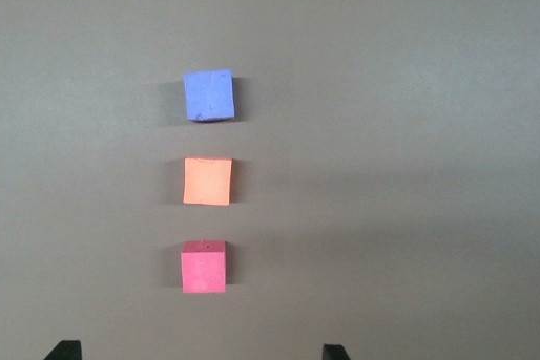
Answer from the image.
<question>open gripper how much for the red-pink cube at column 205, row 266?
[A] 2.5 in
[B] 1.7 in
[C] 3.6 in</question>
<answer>A</answer>
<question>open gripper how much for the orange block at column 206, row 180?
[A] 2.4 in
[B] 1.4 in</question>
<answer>A</answer>
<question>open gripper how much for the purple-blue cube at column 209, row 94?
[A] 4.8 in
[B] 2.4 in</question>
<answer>B</answer>
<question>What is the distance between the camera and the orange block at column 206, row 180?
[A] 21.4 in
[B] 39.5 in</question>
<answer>A</answer>
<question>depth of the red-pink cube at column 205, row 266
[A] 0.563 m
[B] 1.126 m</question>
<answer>A</answer>
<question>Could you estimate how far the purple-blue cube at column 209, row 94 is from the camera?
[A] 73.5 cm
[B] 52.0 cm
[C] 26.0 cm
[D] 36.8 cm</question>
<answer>B</answer>
